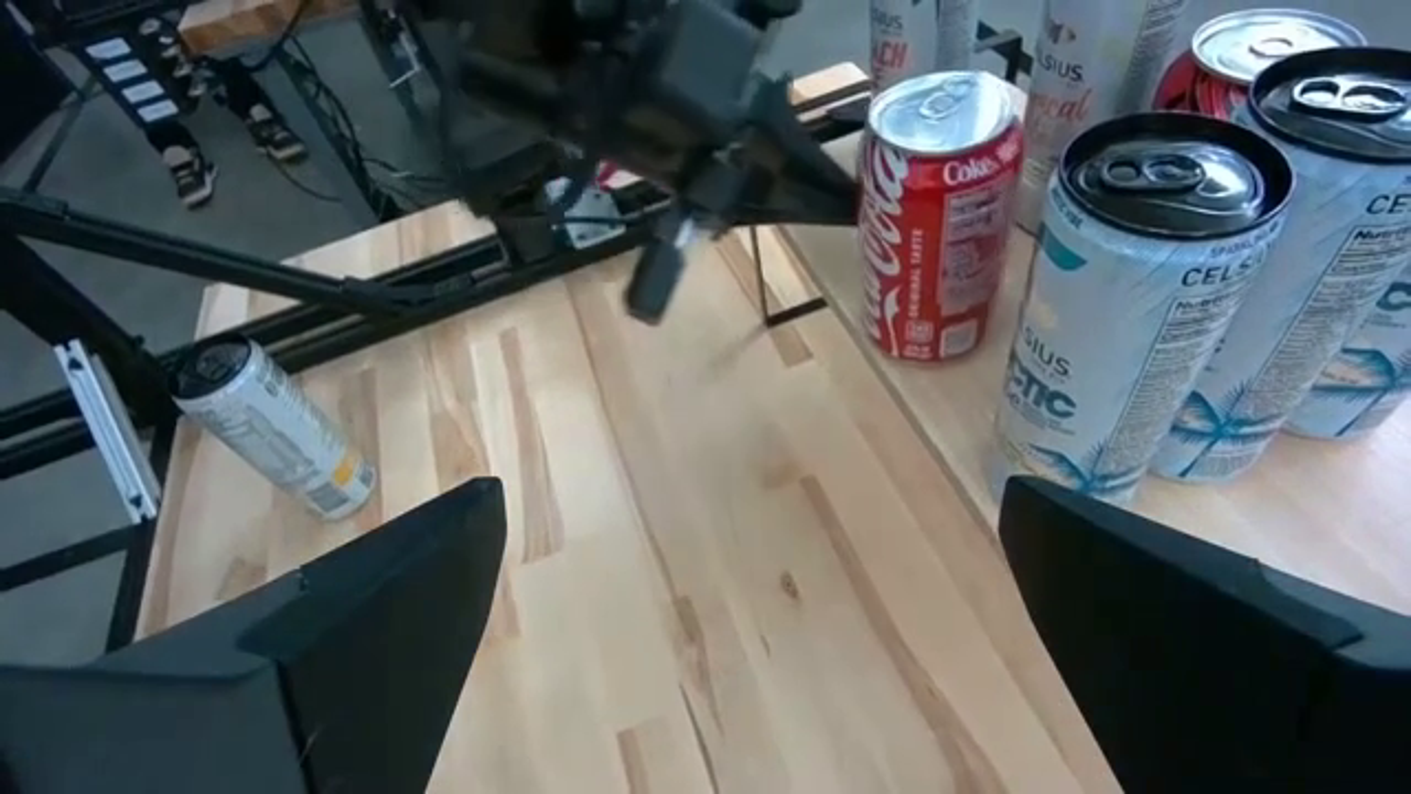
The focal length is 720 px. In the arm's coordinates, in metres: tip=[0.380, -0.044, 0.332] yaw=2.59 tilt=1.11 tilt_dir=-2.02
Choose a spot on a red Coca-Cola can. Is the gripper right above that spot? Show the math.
Red Coca-Cola can: pixel (944, 221)
Going straight down, the gripper lands: below the image
Offset right in the image: about 0.069 m
Offset up in the image: about 0.181 m
Image right, in the arm's axes = (cos(yaw), sin(yaw)) = (cos(2.59), sin(2.59)) = (-0.852, 0.524)
Image up, in the arm's axes = (-sin(yaw), cos(yaw)) = (-0.524, -0.852)
Move = offset right * image right + offset up * image up = 0.069 * (-0.852, 0.524) + 0.181 * (-0.524, -0.852) = (-0.154, -0.118) m
New position = tip + move = (0.380, -0.044) + (-0.154, -0.118) = (0.226, -0.162) m
Length of the move = sqrt((-0.154)^2 + (-0.118)^2) = 0.194 m
Lined up (within 0.02 m)? 0.194 >= 0.02, so no
